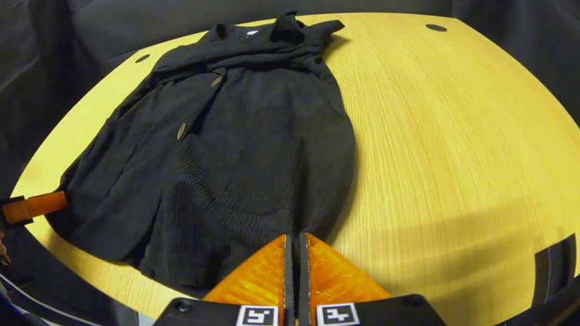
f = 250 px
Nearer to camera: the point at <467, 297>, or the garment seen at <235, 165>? point at <467, 297>
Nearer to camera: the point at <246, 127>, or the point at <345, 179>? point at <345, 179>
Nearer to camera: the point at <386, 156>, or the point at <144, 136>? point at <386, 156>
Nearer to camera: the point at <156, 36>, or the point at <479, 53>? point at <479, 53>
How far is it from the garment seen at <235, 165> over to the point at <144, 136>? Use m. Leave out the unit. 0.148
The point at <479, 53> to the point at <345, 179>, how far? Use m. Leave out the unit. 0.429
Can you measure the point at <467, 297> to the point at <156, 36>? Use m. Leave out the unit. 1.074
